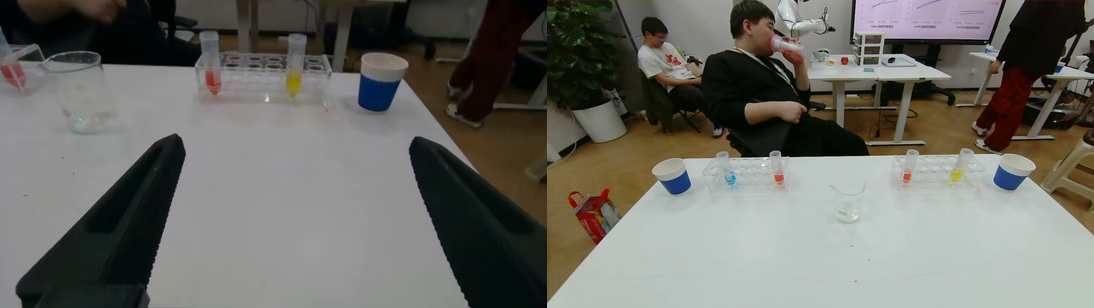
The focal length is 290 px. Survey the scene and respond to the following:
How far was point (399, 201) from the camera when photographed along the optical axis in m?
0.374

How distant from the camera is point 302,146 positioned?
0.461 m

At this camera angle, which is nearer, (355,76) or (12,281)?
(12,281)

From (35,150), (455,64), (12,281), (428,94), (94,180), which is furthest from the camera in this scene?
(455,64)

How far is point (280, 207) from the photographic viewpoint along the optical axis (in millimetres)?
360

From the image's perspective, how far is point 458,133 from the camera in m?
1.832

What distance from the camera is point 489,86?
166.1cm

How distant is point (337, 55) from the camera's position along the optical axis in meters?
1.824

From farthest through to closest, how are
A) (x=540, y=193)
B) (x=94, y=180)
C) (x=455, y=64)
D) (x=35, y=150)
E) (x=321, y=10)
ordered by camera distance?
1. (x=455, y=64)
2. (x=321, y=10)
3. (x=540, y=193)
4. (x=35, y=150)
5. (x=94, y=180)

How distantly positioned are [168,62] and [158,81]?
1.501 feet

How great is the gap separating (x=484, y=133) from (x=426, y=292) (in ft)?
6.507

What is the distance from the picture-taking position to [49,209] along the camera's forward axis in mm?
346

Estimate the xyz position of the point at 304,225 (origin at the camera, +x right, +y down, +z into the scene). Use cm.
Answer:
(3.6, 8.3, 33.9)

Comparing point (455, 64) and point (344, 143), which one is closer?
point (344, 143)

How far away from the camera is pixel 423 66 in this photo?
271.9cm

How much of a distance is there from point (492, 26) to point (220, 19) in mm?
2688

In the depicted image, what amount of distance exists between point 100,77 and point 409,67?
280.0 centimetres

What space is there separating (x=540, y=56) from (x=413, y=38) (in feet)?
3.396

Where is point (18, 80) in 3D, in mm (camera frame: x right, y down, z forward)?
(-482, -139, 552)

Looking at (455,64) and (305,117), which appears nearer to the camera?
(305,117)

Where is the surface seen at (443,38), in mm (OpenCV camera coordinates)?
(1939, -1317, 3305)

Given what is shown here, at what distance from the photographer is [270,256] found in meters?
0.307

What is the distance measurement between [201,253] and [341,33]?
5.678ft
